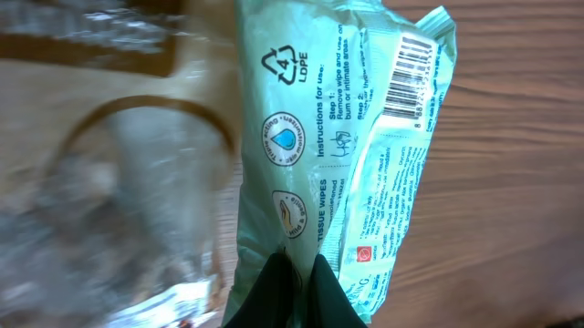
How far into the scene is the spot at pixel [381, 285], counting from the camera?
10.5 cm
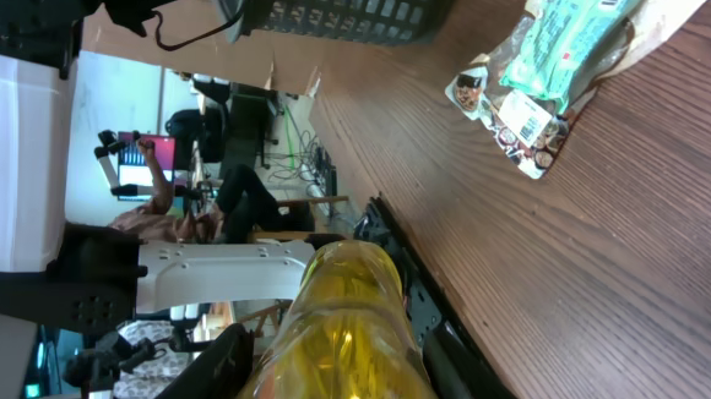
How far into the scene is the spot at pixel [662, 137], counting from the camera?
31.3 cm
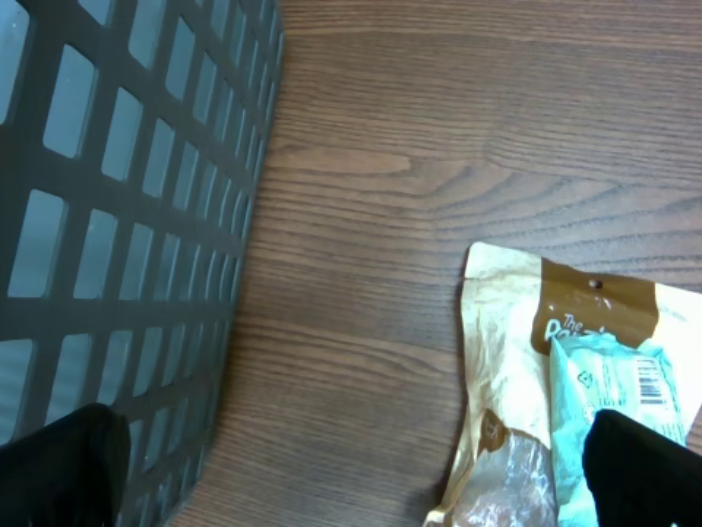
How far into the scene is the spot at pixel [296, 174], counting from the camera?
32.7 cm
